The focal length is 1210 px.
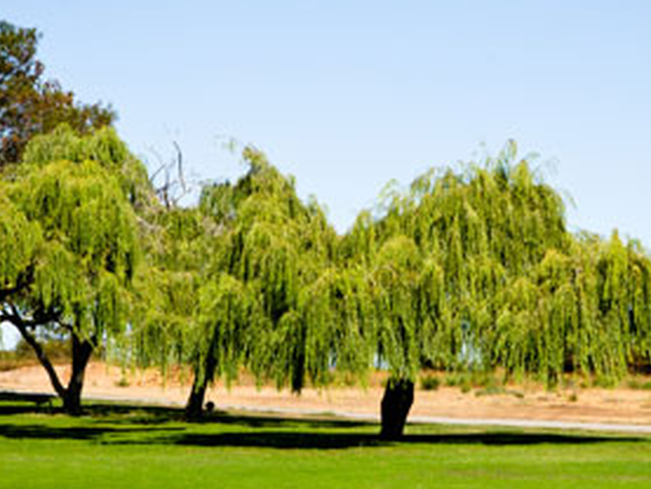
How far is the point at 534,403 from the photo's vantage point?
63.5 meters

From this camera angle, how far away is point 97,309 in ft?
127

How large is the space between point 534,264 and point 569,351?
115 inches

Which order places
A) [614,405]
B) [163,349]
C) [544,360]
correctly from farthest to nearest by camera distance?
[614,405] > [163,349] > [544,360]

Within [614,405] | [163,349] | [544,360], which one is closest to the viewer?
[544,360]

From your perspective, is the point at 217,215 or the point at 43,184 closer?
the point at 43,184

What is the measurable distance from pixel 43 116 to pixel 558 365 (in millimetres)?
44289

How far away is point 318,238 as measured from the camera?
3682cm

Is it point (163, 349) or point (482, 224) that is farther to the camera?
point (163, 349)

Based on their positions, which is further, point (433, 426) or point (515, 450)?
point (433, 426)

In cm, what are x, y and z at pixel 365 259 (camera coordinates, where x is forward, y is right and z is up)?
(3595, 119, -45)

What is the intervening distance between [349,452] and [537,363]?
5.77 metres

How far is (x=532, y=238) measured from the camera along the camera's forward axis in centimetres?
3573

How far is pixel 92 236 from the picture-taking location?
3884cm

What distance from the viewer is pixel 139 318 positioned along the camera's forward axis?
3938 cm

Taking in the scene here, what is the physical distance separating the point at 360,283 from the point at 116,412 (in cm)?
2629

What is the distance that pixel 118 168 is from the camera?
168 ft

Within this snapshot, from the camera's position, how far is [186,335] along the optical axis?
39844 mm

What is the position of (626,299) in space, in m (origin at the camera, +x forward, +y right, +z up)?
(34.21, 8.59, -1.59)

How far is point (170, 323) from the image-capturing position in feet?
140

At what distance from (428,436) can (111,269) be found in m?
11.9

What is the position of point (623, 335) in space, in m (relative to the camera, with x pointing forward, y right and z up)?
(34.17, 8.50, -2.59)

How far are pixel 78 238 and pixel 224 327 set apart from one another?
662 centimetres
